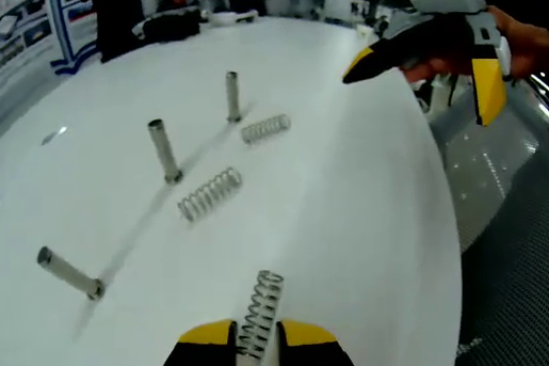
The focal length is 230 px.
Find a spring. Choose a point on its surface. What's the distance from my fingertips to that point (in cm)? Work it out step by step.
Where the fingertips would meet: at (258, 321), depth: about 11.6 cm
Spring: at (259, 321), depth: about 12.2 cm
Ahead = object depth - fingertip depth = 12.2 - 11.6 = 0.6 cm
Right of the fingertips: about 0.1 cm
Down from the fingertips: about 0.3 cm
Total distance = sqrt(ahead^2 + right^2 + down^2) = sqrt(0.6^2 + 0.1^2 + 0.3^2) = 0.7 cm
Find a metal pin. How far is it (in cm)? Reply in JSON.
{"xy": [157, 129], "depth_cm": 14.2}
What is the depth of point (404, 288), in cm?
12.8
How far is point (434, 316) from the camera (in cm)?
11.2
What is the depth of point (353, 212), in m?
0.17
